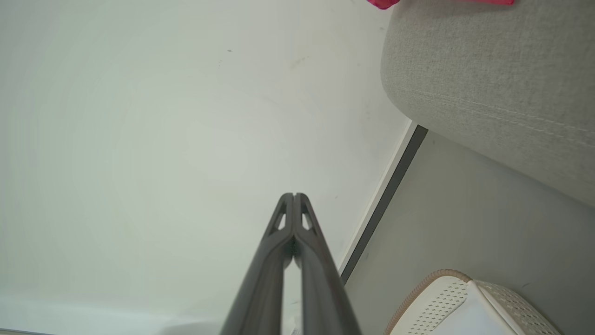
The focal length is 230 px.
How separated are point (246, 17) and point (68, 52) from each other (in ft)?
1.43

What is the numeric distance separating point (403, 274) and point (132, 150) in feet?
2.86

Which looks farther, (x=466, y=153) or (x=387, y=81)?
(x=466, y=153)

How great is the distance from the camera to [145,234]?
0.75 metres

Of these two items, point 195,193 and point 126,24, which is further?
point 195,193

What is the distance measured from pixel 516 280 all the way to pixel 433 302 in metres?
0.16

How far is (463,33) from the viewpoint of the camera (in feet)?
0.64

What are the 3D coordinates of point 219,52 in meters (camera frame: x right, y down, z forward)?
(-0.184, -0.320, 0.539)

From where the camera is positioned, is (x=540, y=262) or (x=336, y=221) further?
(x=336, y=221)

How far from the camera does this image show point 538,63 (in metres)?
0.14

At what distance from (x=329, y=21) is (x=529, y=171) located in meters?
0.53

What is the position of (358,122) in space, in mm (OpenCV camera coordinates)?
(181, -181, 653)

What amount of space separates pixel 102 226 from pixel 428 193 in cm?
103.3

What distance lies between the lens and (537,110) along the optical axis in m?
0.15

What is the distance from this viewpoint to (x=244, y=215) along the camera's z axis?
75.5 centimetres

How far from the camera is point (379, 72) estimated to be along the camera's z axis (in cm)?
59.6

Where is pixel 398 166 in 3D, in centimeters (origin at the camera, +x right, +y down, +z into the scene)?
(32.8, -6.0, 71.9)

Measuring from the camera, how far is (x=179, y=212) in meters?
0.72

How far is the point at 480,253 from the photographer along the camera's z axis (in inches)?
18.81

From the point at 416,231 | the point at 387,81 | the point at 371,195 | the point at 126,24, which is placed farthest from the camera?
the point at 371,195

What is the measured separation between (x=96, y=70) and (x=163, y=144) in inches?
9.00

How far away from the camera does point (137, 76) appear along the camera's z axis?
544 mm

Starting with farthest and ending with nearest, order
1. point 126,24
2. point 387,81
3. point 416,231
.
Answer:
point 416,231 → point 126,24 → point 387,81
